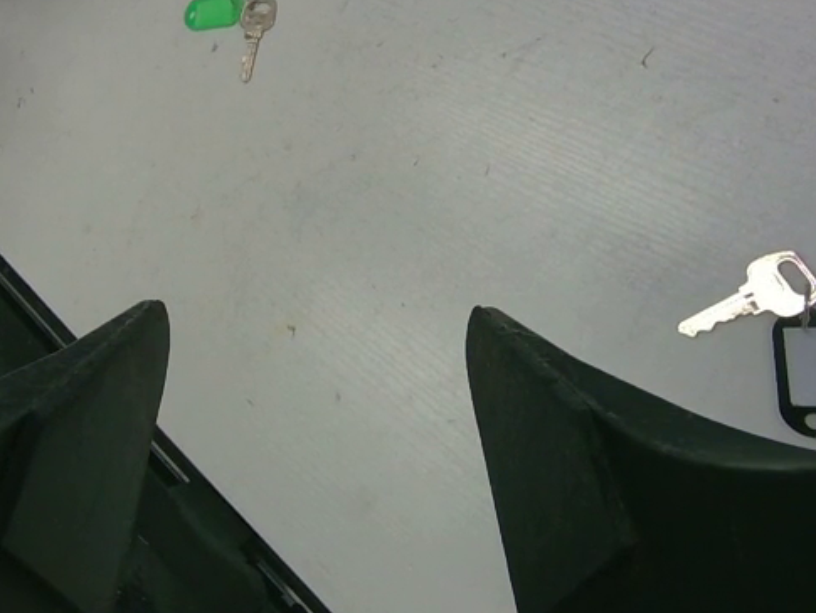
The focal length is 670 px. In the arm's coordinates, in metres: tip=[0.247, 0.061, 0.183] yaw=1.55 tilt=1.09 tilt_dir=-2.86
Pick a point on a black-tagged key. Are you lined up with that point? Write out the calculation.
Black-tagged key: at (810, 357)
Where the gripper would land, going straight down: (519, 327)
Offset right in the picture ≈ 0.112 m
Offset up in the picture ≈ -0.012 m
Picture right, in the arm's axes = (cos(yaw), sin(yaw)) = (cos(1.55), sin(1.55)) = (0.021, 1.000)
Picture up, in the arm's axes = (-sin(yaw), cos(yaw)) = (-1.000, 0.021)
Move = offset right × picture right + offset up × picture up = 0.112 × (0.021, 1.000) + (-0.012) × (-1.000, 0.021) = (0.014, 0.112) m
Goal = tip + move = (0.247, 0.061) + (0.014, 0.112) = (0.261, 0.173) m
Distance to move = √(0.014² + 0.112²) = 0.113 m
Lined up (within 0.02 m)? 0.113 ≥ 0.02, so no
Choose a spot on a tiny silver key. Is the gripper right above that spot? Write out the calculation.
Tiny silver key: at (259, 12)
Where the gripper would land, going straight down: (519, 327)
Offset right in the picture ≈ -0.153 m
Offset up in the picture ≈ 0.194 m
Picture right, in the arm's axes = (cos(yaw), sin(yaw)) = (cos(1.55), sin(1.55)) = (0.021, 1.000)
Picture up, in the arm's axes = (-sin(yaw), cos(yaw)) = (-1.000, 0.021)
Move = offset right × picture right + offset up × picture up = -0.153 × (0.021, 1.000) + 0.194 × (-1.000, 0.021) = (-0.197, -0.149) m
Goal = tip + move = (0.247, 0.061) + (-0.197, -0.149) = (0.050, -0.088) m
Distance to move = √((-0.197)² + (-0.149)²) = 0.247 m
Lined up (within 0.02 m)? 0.247 ≥ 0.02, so no
